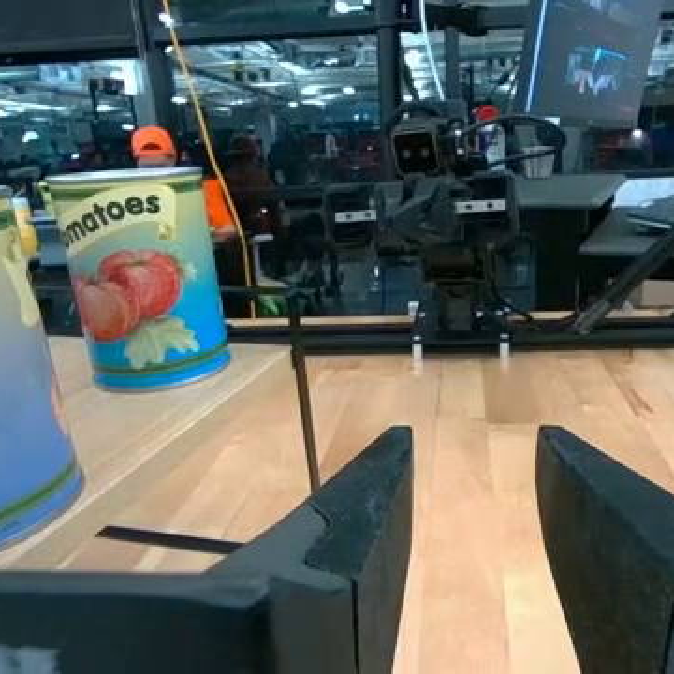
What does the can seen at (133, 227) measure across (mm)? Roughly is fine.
62
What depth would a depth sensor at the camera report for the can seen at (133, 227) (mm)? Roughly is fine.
260
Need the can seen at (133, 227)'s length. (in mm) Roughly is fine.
97
